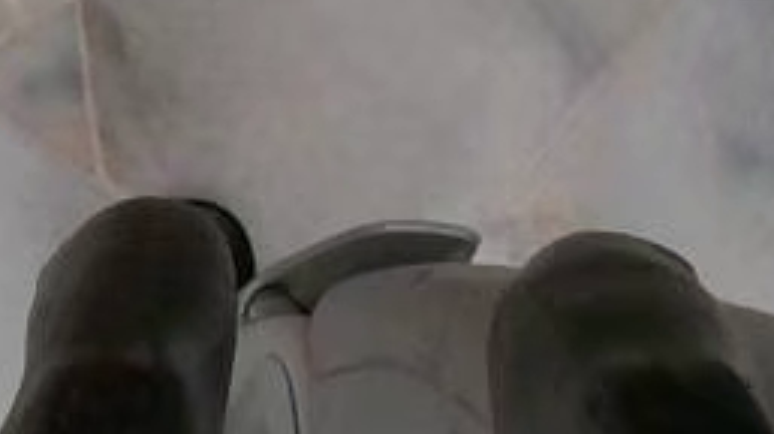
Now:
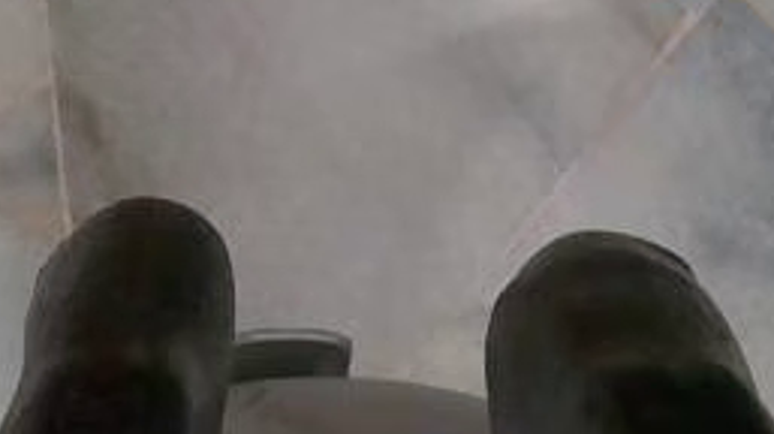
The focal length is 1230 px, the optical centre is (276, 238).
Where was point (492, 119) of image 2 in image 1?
[517, 28]
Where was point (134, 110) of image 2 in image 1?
[159, 23]
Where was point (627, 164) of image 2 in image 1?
[652, 72]
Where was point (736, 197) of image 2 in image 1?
[759, 103]
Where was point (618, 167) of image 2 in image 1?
[643, 75]
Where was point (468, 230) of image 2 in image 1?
[495, 140]
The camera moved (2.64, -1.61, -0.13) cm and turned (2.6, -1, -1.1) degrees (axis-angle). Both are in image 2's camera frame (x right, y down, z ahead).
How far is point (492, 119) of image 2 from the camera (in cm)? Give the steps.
In image 1: (517, 28)
Lens distortion: small
Without the rotation = (517, 28) rotated by (-2.6, 1, 1.1) degrees = (541, 89)
Parallax in x = 541 - 492 = 49 px
Pixels from centre = 541 - 276 = 265 px
Depth = (focal length * move right - pixels from centre * move ahead) / parallax = (1230 * 2.64 - 265 * (-0.13)) / 49 = (3247.2 - (-34.45)) / 49 = 3281.65 / 49 = 67.0 cm
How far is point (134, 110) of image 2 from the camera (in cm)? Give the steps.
In image 1: (159, 23)
Lens distortion: small
Without the rotation = (159, 23) rotated by (-2.6, 1, 1.1) degrees = (185, 78)
Parallax in x = 185 - 134 = 51 px
Pixels from centre = 185 - 276 = -91 px
Depth = (focal length * move right - pixels from centre * move ahead) / parallax = (1230 * 2.64 - (-91) * (-0.13)) / 51 = (3247.2 - 11.83) / 51 = 3235.37 / 51 = 63.4 cm
